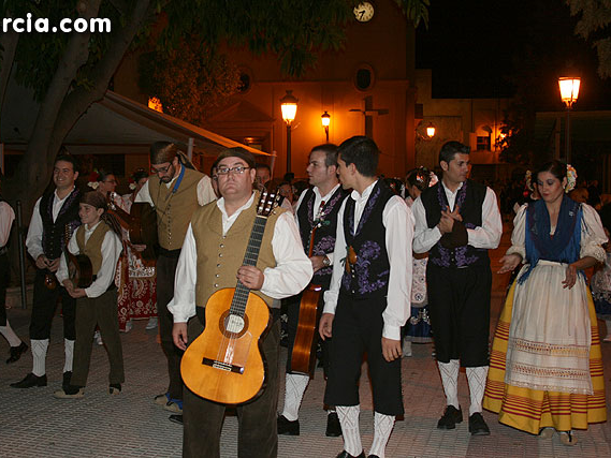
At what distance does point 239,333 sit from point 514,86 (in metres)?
46.7

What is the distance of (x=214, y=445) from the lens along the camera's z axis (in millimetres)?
4278

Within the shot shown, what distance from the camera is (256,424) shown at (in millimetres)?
4211

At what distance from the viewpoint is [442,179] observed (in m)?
6.19

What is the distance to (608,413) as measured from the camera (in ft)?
21.9

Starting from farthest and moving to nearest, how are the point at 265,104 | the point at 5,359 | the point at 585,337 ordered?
the point at 265,104
the point at 5,359
the point at 585,337

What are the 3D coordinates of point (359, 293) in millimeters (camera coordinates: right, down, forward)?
(337, 404, 4779)

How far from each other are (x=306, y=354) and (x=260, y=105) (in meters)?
35.3

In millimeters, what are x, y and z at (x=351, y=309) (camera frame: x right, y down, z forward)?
(292, 510, 4825)

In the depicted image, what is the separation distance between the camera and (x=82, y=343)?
6787 mm

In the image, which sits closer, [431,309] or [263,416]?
[263,416]

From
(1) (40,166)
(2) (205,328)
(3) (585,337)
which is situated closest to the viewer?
(2) (205,328)

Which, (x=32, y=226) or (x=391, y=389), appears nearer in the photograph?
(x=391, y=389)

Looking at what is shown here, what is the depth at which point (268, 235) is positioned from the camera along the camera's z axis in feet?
13.8

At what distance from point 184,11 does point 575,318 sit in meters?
9.81

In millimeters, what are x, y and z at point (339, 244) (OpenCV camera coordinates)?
(225, 98, 4980)

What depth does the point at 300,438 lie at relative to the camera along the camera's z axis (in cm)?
596

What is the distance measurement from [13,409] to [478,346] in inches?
157

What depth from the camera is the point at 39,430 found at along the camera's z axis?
236 inches

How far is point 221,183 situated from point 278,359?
1.07 m

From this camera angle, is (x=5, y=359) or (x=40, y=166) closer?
(x=5, y=359)

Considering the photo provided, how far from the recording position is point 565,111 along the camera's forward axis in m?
19.0

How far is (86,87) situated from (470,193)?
8.11 metres
